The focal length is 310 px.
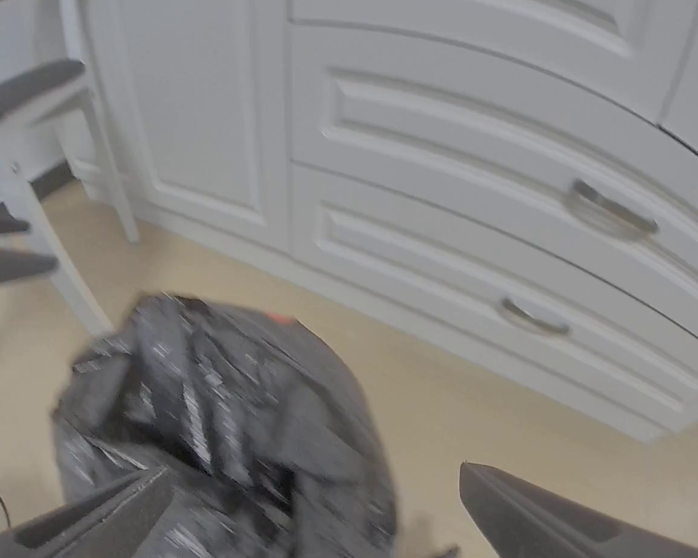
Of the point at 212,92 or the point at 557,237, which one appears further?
the point at 212,92

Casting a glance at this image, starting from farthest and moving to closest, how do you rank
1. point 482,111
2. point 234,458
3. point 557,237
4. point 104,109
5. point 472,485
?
point 104,109 → point 557,237 → point 482,111 → point 234,458 → point 472,485

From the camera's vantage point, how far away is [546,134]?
284mm

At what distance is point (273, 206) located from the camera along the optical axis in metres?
0.503

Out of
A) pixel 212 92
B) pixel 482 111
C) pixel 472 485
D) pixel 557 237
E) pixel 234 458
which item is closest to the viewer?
pixel 472 485

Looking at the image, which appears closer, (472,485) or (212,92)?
(472,485)

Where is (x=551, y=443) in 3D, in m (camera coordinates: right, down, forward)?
(0.355, 0.266, 0.444)

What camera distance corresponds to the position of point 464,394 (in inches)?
19.51

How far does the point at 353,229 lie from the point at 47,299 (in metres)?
0.688

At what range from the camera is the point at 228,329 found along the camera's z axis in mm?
225

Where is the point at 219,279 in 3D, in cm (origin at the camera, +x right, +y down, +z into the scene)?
(-26.5, -0.4, 61.1)

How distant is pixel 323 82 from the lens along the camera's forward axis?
344 mm

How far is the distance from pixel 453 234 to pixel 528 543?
38.0 cm

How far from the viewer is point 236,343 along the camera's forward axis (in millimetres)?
219

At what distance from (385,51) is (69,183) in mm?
1201

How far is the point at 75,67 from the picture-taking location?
13.14 inches

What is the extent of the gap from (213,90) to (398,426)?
22.64 inches

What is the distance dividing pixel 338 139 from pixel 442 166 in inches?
5.24

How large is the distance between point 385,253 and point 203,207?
0.372m

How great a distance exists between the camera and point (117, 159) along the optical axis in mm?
593

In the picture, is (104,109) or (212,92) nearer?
(212,92)

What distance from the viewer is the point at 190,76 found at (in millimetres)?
396

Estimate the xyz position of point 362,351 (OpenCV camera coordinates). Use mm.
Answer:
(25, 125, 532)
